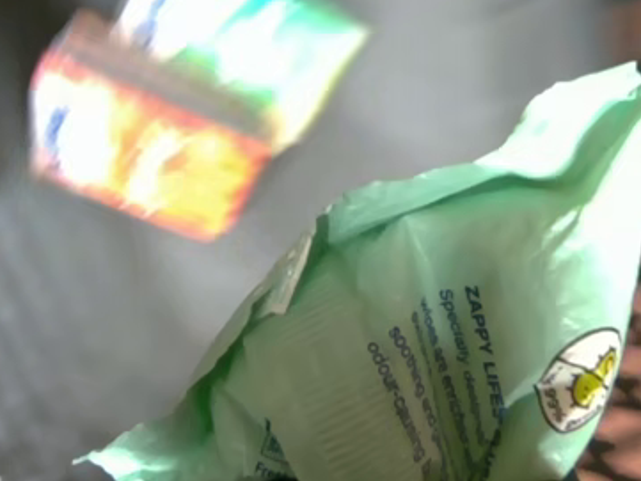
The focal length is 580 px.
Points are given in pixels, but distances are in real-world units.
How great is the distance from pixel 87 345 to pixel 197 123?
121mm

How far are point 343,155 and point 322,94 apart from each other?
0.027m

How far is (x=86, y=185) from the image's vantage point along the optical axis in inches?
8.69

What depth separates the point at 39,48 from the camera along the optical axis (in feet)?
0.740

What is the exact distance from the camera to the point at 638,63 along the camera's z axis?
0.237 meters

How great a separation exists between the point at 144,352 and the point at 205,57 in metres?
0.133

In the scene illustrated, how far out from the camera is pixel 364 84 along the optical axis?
247mm

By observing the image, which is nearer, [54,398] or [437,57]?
[437,57]

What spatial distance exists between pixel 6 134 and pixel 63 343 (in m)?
0.090

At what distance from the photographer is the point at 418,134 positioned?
0.841 ft

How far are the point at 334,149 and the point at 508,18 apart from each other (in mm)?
96

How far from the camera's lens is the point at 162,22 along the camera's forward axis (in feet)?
0.689

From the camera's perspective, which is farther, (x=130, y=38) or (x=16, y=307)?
(x=16, y=307)

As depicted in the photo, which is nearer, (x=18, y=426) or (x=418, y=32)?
(x=418, y=32)

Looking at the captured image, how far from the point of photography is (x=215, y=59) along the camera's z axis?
215 millimetres

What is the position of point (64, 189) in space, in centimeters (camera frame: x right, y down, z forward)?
(-10.1, -2.1, 24.3)

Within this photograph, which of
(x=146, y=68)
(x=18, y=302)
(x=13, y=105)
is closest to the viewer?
(x=146, y=68)

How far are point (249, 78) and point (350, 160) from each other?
6.0 cm

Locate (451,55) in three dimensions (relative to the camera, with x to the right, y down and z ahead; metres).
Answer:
(0.058, -0.081, 0.247)

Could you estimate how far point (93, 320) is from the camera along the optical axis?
0.855 ft

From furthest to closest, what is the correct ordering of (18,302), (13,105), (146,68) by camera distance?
(18,302)
(13,105)
(146,68)

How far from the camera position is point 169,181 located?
0.708 feet

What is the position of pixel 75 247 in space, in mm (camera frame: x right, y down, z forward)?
(-100, 3, 251)
